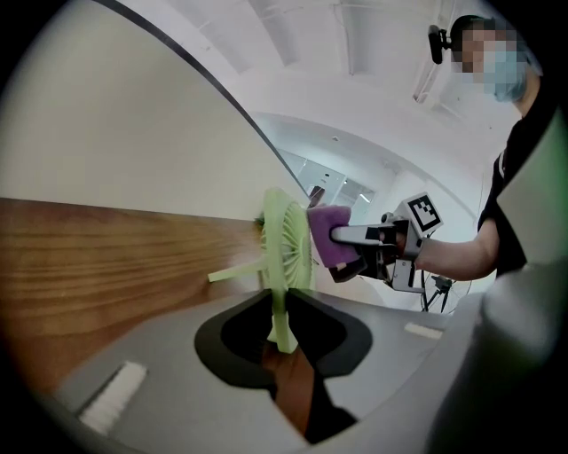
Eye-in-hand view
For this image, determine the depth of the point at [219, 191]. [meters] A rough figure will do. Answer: Approx. 0.31 m.
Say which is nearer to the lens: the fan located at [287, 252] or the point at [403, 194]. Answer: The fan located at [287, 252].
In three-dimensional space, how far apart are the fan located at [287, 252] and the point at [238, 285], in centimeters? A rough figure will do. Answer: Approx. 10 cm.
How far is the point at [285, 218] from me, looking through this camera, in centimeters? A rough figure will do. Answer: Approx. 13 cm.
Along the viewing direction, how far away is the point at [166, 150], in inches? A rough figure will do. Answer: Approx. 6 in.
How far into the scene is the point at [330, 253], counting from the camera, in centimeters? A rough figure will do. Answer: Approx. 21 cm.
